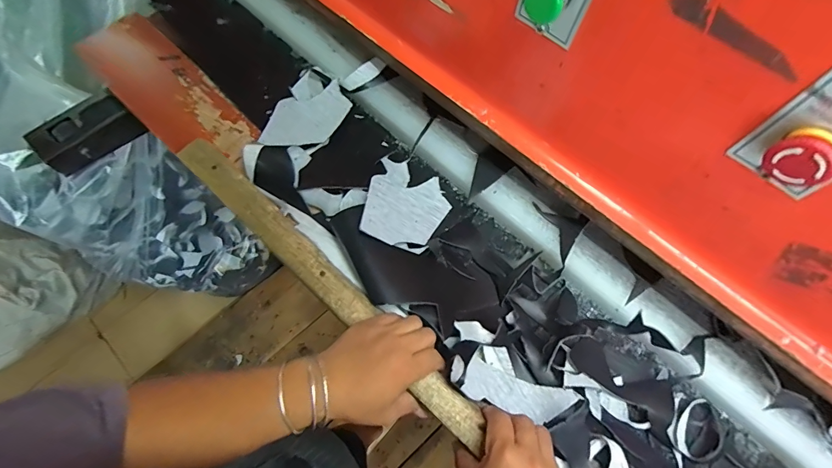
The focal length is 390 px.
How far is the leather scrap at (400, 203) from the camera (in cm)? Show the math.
Edges: (370, 179), (447, 214)
Real span ≈ 11.0 cm
Span in pixels = sqrt((447 - 370)^2 + (214 - 179)^2) = 85 px
Distance = focal length * real span / span in pixels = 390 * 11.0 / 85 = 50.5 cm
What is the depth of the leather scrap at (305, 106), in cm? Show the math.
Edges: (335, 80), (283, 145)
Real span ≈ 12.0 cm
Span in pixels = sqrt((335 - 283)^2 + (145 - 80)^2) = 83 px
Distance = focal length * real span / span in pixels = 390 * 12.0 / 83 = 56.4 cm
